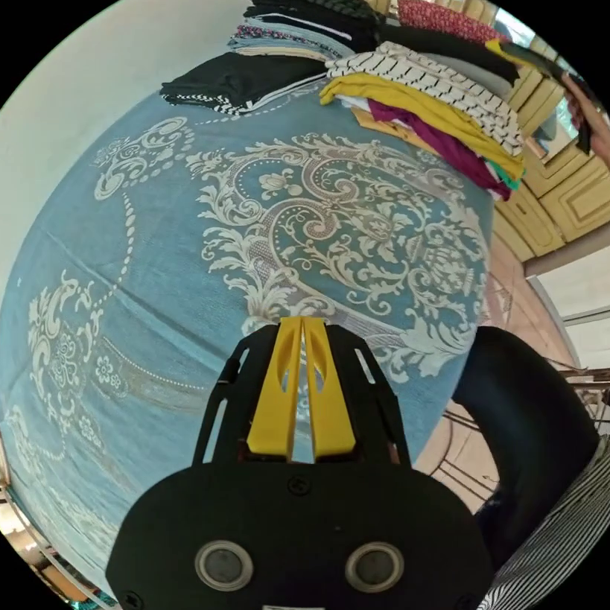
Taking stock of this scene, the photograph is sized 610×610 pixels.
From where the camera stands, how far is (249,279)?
0.226 metres

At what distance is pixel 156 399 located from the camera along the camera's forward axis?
0.186 m

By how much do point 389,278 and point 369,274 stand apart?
0.025 metres

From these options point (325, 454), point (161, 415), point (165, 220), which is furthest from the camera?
point (165, 220)

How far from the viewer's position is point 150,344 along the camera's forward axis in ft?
0.657

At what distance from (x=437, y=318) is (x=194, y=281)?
289mm

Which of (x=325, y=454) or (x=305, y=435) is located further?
(x=305, y=435)

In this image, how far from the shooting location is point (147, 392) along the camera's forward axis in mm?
186

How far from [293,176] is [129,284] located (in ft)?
0.861

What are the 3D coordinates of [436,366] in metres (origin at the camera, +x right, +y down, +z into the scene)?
(0.156, 0.069, 0.211)

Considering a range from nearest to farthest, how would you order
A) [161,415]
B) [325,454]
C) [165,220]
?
1. [325,454]
2. [161,415]
3. [165,220]

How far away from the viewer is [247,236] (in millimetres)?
237

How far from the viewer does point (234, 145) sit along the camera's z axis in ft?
0.892

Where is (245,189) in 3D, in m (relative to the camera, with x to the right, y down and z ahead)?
(-0.078, -0.156, 0.252)

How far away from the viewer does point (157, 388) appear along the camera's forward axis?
18.9 centimetres

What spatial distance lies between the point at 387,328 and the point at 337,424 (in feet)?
0.571

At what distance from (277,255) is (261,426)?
19.9cm

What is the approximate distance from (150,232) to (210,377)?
0.213 m

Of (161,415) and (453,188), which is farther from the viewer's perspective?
(453,188)

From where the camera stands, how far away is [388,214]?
255 millimetres

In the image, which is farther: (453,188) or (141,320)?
(453,188)

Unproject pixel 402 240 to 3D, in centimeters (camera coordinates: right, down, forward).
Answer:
(12.4, -8.5, 24.6)

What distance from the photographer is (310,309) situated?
0.729 ft
